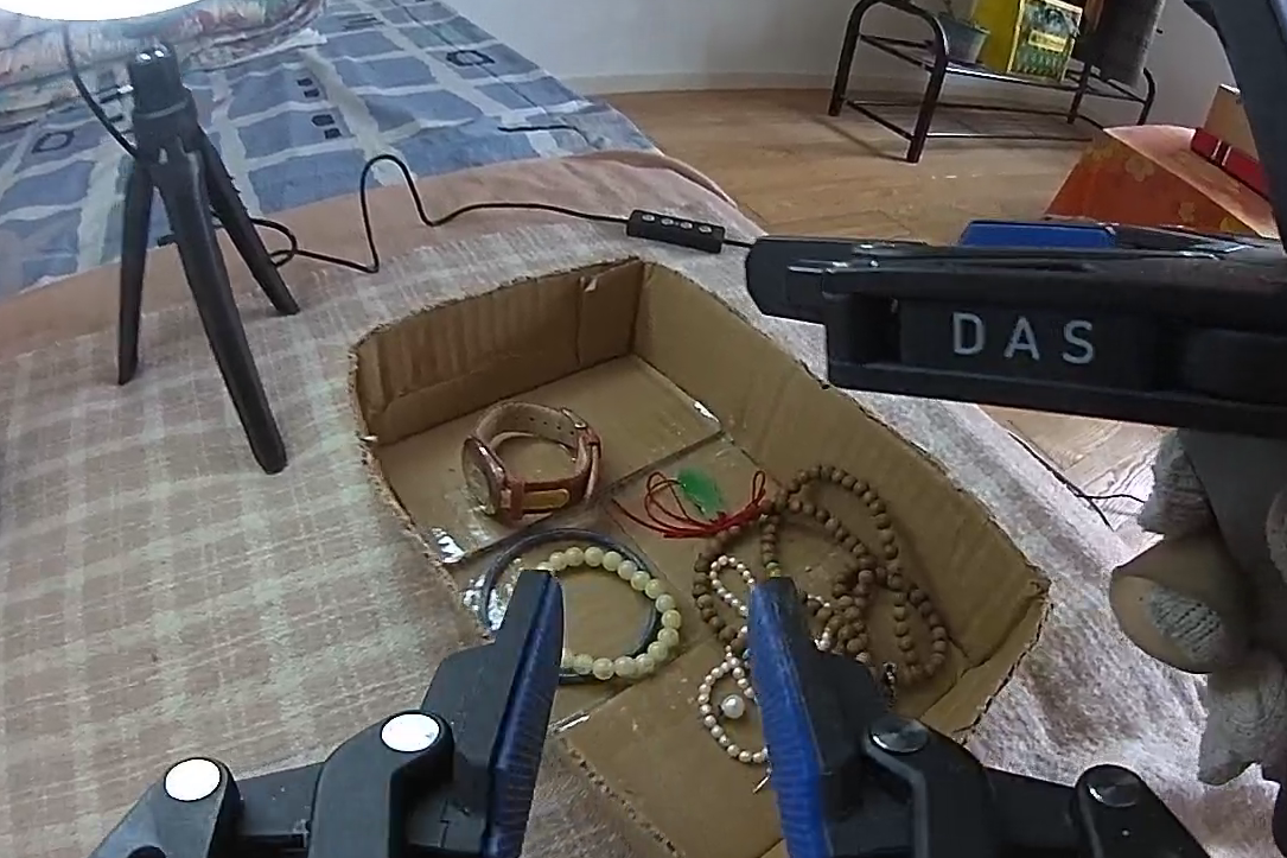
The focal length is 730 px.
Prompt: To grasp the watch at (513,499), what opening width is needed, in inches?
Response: 2.2

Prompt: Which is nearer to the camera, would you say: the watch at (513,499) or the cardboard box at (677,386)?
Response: watch

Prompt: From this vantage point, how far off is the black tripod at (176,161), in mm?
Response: 262

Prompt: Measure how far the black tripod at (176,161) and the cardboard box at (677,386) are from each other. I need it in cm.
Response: 27.2

